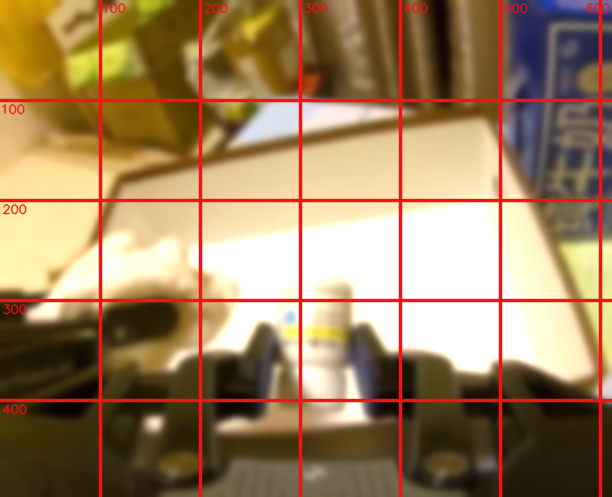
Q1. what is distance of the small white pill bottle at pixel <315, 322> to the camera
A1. 13.3 centimeters

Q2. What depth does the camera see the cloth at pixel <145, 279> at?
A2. 19.5 centimeters

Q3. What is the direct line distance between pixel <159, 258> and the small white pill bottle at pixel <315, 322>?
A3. 10.3 centimeters

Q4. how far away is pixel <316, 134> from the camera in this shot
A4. 36.9 centimeters

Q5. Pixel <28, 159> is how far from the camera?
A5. 139.8 centimeters

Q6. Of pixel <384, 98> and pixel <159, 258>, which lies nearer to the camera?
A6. pixel <159, 258>

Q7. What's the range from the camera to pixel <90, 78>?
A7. 101.4 centimeters

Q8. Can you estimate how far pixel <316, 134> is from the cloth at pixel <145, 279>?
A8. 22.0 centimeters

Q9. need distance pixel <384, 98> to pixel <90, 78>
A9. 106.1 centimeters

